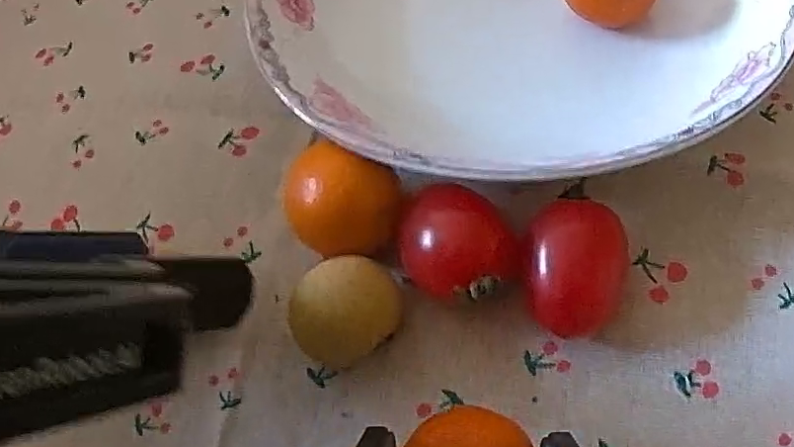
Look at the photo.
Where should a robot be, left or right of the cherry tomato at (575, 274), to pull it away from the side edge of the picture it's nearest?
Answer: left
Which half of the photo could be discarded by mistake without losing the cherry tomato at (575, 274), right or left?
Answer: left
